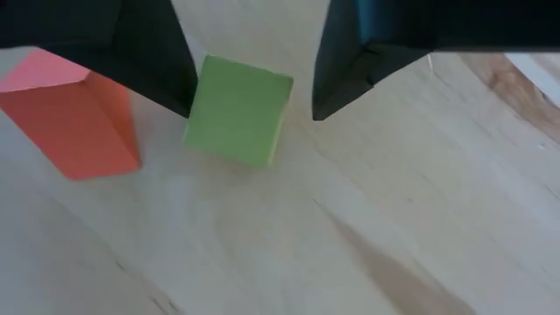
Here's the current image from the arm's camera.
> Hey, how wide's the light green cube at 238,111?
0.029 m
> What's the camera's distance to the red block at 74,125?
0.098 m
